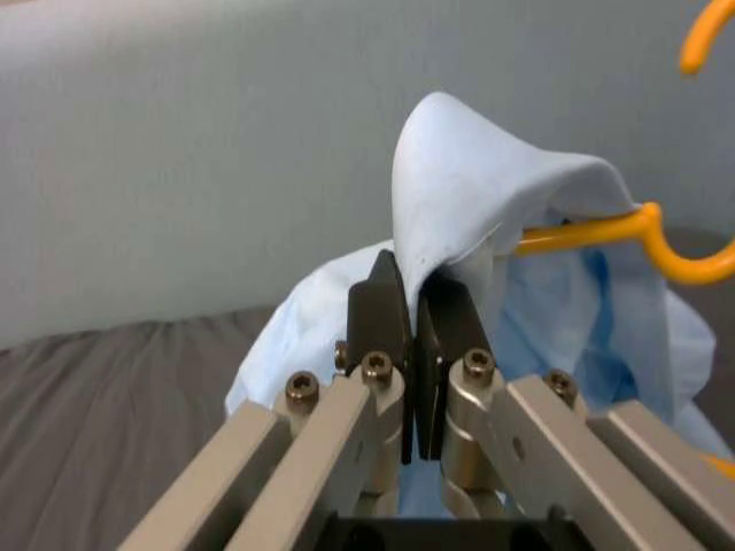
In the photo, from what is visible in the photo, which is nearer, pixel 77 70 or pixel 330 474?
pixel 330 474

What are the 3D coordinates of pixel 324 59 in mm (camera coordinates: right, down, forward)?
(-53, -211, 486)

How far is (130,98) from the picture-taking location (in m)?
0.491

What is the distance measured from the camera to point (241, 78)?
1.608 ft

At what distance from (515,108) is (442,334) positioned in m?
0.507

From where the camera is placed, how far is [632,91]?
529 mm

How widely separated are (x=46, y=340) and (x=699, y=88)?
1096mm

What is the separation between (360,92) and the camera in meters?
0.509

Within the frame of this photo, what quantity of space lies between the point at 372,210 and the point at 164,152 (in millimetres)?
309

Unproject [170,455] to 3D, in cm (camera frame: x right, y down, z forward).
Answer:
(-24.9, 17.2, 47.6)

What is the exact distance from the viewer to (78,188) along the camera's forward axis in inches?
21.45

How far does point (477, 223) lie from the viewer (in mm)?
116

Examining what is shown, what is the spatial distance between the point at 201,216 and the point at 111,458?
27.7 centimetres

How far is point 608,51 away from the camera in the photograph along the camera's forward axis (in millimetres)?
502

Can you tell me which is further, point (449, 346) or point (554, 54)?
point (554, 54)

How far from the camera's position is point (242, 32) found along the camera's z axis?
1.527 ft

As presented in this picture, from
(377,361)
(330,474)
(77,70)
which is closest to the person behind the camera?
(330,474)

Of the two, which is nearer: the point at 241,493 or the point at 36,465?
the point at 241,493

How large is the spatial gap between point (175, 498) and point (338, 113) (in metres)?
0.499

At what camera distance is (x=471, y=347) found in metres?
0.099

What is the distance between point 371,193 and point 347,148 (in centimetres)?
6.7

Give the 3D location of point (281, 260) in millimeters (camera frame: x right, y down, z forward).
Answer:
(-139, -20, 629)

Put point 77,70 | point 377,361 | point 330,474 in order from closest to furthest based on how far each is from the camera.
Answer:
point 330,474, point 377,361, point 77,70
